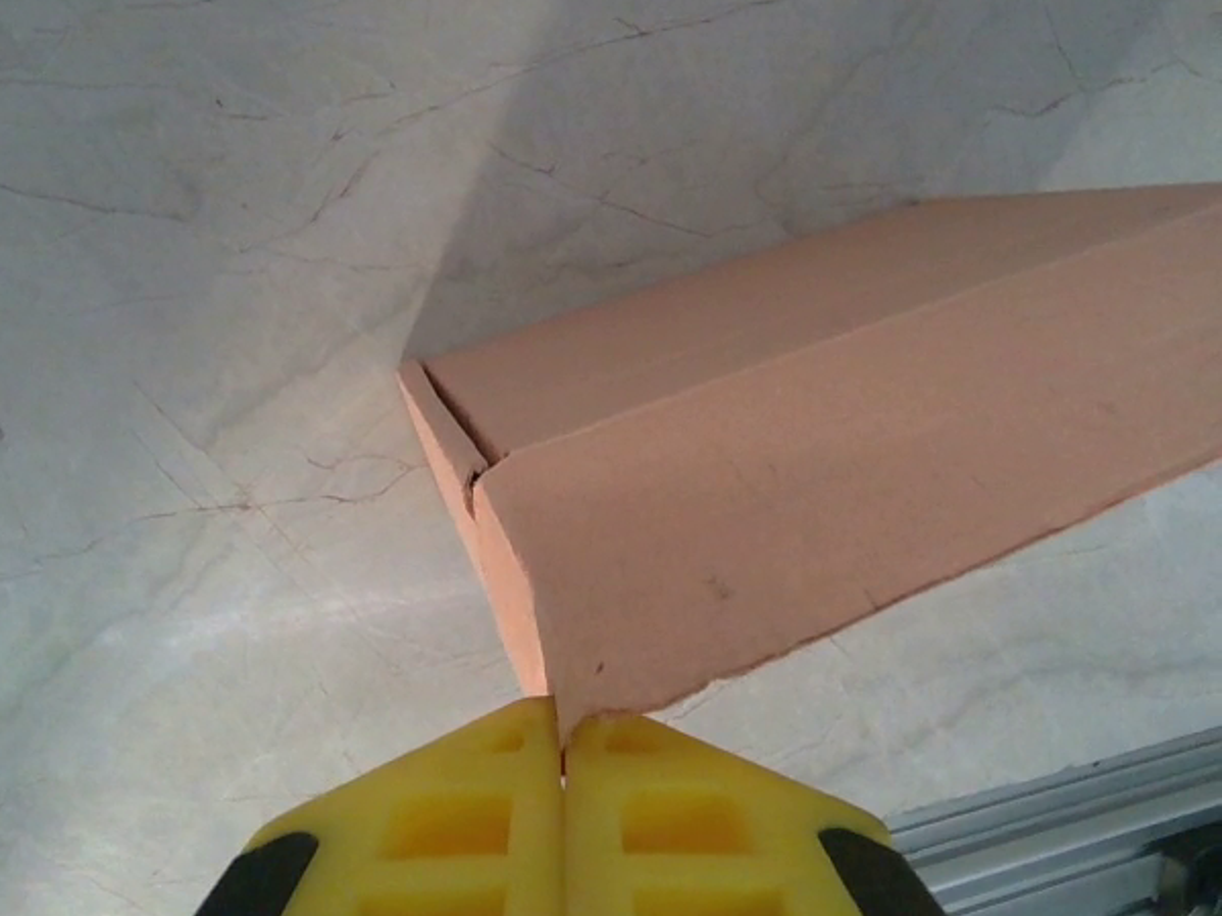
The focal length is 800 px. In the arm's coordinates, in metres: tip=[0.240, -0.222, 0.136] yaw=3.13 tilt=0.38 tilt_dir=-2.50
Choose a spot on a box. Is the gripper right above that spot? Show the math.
Box: at (698, 470)
Where the gripper would land: (417, 481)
Gap right in the image ≈ 0.019 m
Gap up in the image ≈ 0.029 m
Image right, in the arm's axes = (cos(yaw), sin(yaw)) = (cos(3.13), sin(3.13)) = (-1.000, 0.012)
Image up, in the arm's axes = (-sin(yaw), cos(yaw)) = (-0.012, -1.000)
Move = gap right × image right + gap up × image up = 0.019 × (-1.000, 0.012) + 0.029 × (-0.012, -1.000) = (-0.019, -0.029) m
New position = tip + move = (0.240, -0.222) + (-0.019, -0.029) = (0.221, -0.251) m
Length of the move = √((-0.019)² + (-0.029)²) = 0.035 m
Lined up (within 0.02 m)? 0.035 ≥ 0.02, so no
